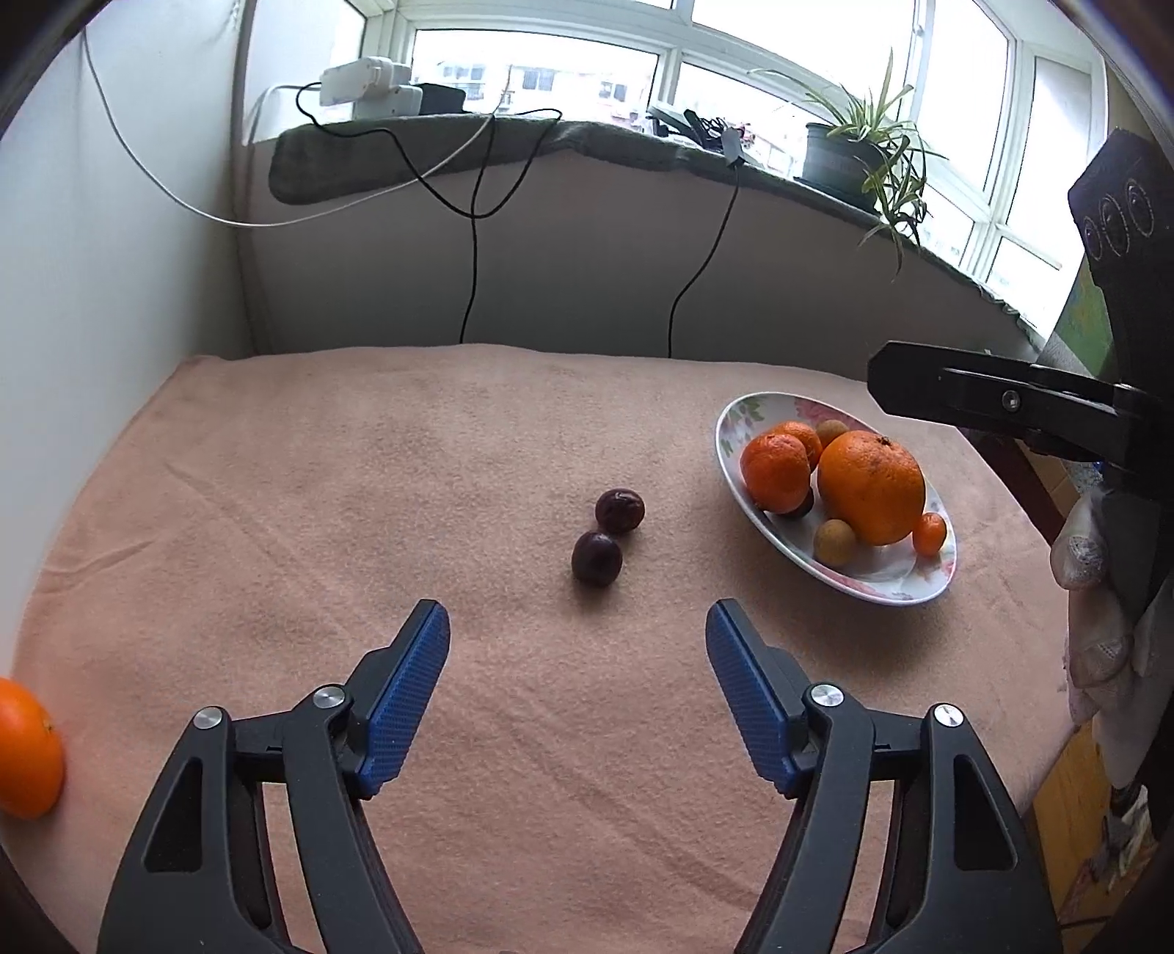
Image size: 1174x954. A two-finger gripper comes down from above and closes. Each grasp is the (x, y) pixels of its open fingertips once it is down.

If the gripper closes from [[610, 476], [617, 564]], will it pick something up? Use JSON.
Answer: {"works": false, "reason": "blocked"}

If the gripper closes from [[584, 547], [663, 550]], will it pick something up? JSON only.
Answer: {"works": false, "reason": "misses"}

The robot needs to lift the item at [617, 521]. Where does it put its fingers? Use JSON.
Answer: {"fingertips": [[573, 490], [663, 545]]}

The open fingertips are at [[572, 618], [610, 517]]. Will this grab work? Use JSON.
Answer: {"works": false, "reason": "blocked"}

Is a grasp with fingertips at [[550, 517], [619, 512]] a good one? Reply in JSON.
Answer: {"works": false, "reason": "misses"}

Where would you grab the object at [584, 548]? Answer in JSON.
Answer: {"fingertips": [[555, 564], [632, 561]]}

